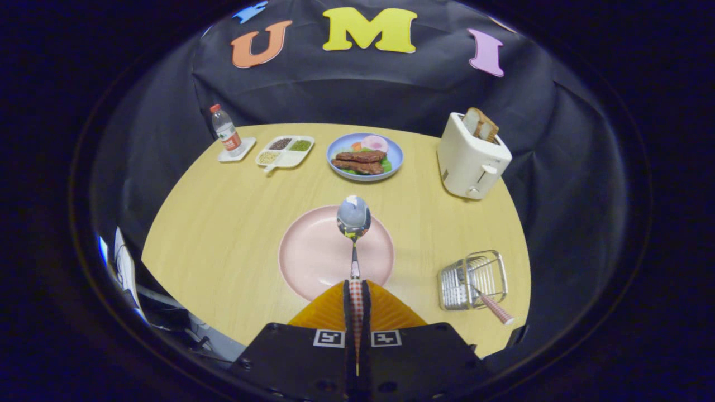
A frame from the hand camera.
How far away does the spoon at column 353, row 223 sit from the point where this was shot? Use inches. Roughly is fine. 7 inches
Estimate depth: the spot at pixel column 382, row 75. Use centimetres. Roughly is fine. 48 centimetres
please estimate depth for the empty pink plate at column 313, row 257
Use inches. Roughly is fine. 12 inches
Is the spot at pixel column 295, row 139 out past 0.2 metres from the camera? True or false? true
